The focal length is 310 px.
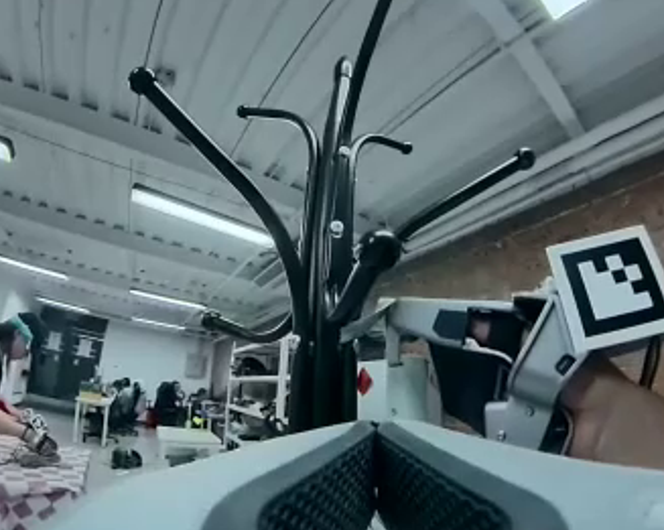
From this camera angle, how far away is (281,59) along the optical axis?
5.025ft

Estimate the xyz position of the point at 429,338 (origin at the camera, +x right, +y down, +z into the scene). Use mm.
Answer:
(65, 50, 197)

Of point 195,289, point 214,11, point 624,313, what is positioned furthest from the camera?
point 195,289

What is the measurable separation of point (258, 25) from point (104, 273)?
448.6cm

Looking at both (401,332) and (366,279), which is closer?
(366,279)

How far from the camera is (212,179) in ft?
7.440

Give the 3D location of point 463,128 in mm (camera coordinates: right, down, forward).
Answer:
(863, -925, 1841)

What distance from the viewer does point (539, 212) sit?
1876mm

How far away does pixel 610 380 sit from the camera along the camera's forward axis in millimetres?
122

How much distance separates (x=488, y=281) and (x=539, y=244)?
0.459 metres

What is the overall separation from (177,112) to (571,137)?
6.967ft

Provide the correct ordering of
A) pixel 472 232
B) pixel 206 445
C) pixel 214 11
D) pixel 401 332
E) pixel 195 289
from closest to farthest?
pixel 401 332, pixel 214 11, pixel 472 232, pixel 206 445, pixel 195 289

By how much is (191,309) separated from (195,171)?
11.140 feet

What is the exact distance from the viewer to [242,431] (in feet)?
13.454

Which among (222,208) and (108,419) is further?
(108,419)

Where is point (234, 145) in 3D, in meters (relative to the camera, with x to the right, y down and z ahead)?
(-0.728, -0.879, 2.176)

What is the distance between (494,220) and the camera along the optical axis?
2.117 metres

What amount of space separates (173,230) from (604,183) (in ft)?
13.412

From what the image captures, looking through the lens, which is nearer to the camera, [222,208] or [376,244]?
[376,244]

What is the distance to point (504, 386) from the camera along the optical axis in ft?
0.583

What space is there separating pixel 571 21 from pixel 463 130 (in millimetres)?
944

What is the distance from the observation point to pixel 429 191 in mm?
2508

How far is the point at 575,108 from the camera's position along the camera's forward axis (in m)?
1.501
